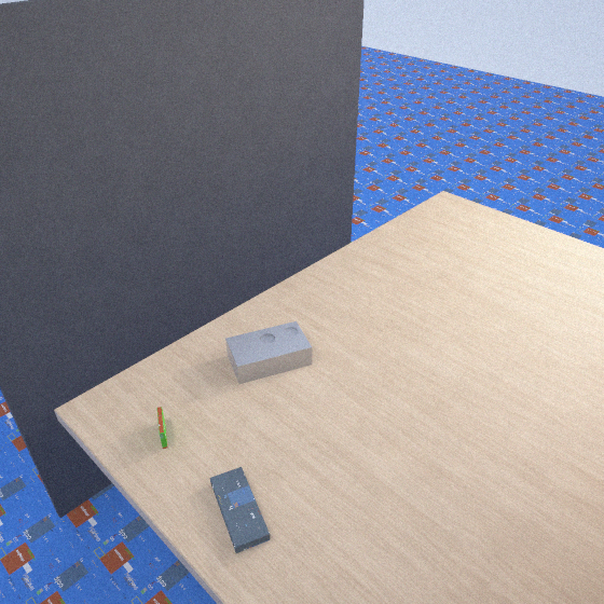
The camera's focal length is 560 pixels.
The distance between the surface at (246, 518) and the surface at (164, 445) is 191 mm.
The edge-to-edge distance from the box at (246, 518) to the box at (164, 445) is 100 mm.
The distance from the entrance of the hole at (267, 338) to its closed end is 6 mm.
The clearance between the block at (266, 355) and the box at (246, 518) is 188 mm.
